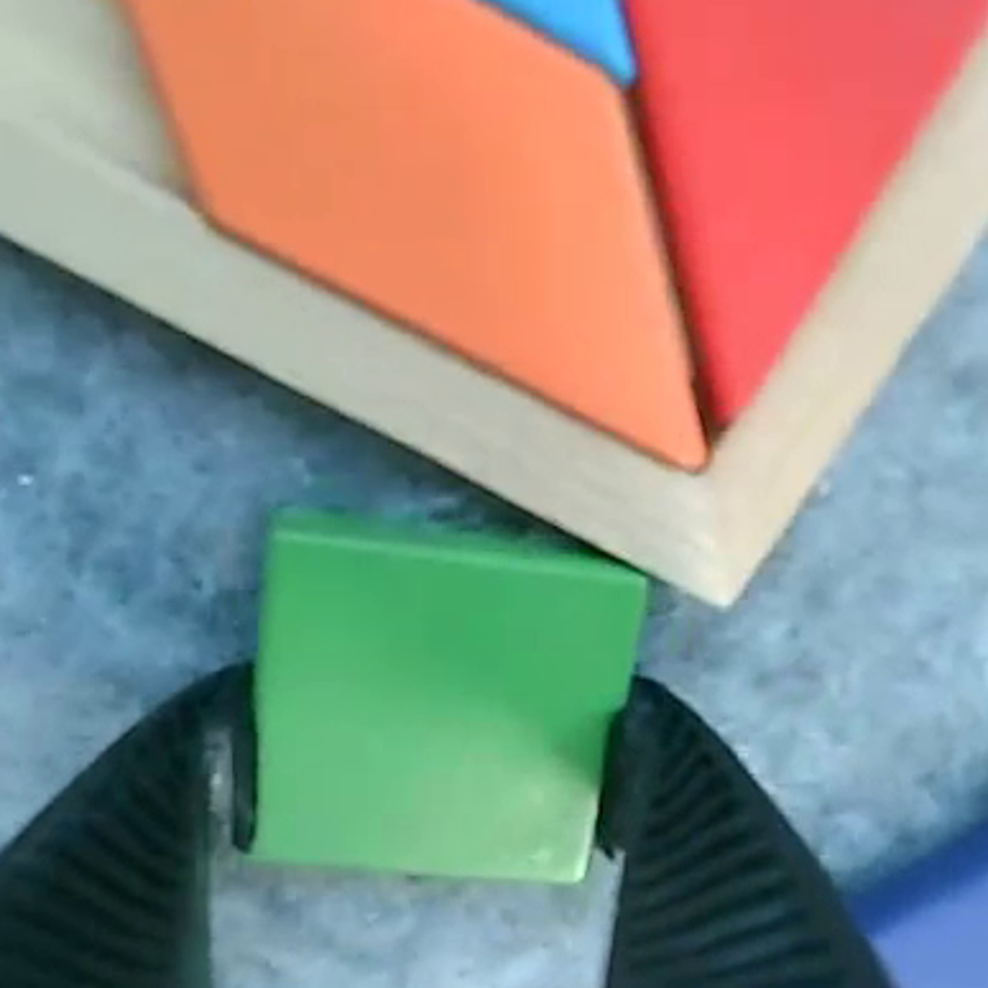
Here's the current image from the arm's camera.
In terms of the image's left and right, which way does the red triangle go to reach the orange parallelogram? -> Left
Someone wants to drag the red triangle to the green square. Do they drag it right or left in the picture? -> Left
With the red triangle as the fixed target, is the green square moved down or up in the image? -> Up
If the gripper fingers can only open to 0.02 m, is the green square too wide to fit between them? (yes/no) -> Yes
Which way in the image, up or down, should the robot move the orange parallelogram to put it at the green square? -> Down
